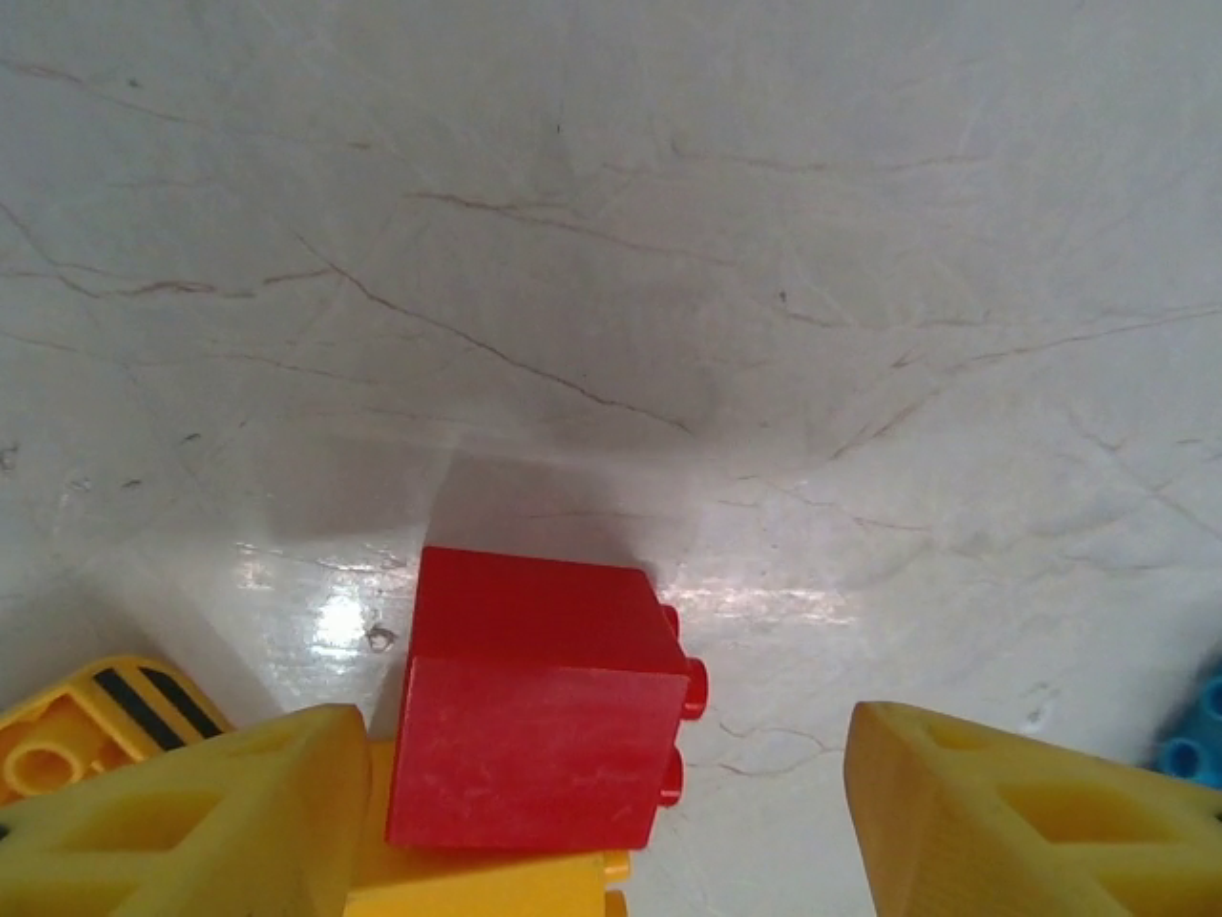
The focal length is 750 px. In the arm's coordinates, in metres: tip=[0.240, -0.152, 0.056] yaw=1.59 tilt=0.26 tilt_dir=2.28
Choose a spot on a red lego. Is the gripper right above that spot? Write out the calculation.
Red lego: at (545, 709)
Spot straight below the gripper: (593, 704)
Error right in the picture ≈ -0.006 m
Error up in the picture ≈ 0.000 m
Picture right, in the arm's axes = (cos(yaw), sin(yaw)) = (cos(1.59), sin(1.59)) = (-0.019, 1.000)
Picture up, in the arm's axes = (-sin(yaw), cos(yaw)) = (-1.000, -0.019)
Move = error right × picture right + error up × picture up = -0.006 × (-0.019, 1.000) + 0.000 × (-1.000, -0.019) = (0.000, -0.006) m
Target = tip + move = (0.240, -0.152) + (0.000, -0.006) = (0.240, -0.158) m
Distance to move = √(0.000² + (-0.006)²) = 0.006 m
Lined up (within 0.02 m)? 0.006 < 0.02, so yes
